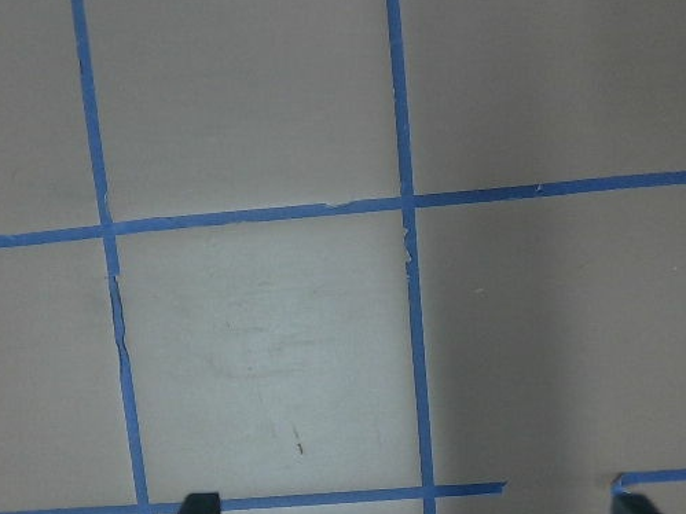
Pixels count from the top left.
Prompt: How far into the scene is the spot at pixel (308, 176), counting from the camera? Answer in a sentence.
Response: The camera is 49.6 cm from the spot at pixel (308, 176).

Prompt: How far into the scene is the spot at pixel (326, 476), counting from the camera? Answer in a sentence.
Response: The camera is 52.0 cm from the spot at pixel (326, 476).

Prompt: How far into the scene is the spot at pixel (150, 248), counting from the camera? Answer in a sentence.
Response: The camera is 51.0 cm from the spot at pixel (150, 248).

Prompt: How far into the scene is the spot at pixel (227, 175), counting from the camera? Answer in a sentence.
Response: The camera is 50.0 cm from the spot at pixel (227, 175).

Prompt: How far into the scene is the spot at pixel (648, 143), counting from the camera? Answer in a sentence.
Response: The camera is 47.8 cm from the spot at pixel (648, 143).

Prompt: How far into the scene is the spot at pixel (145, 106), counting from the camera? Answer in a sentence.
Response: The camera is 49.9 cm from the spot at pixel (145, 106).

Prompt: At what distance from the camera does the spot at pixel (648, 114) appear? Answer in a sentence.
Response: It's roughly 47.6 cm from the lens.

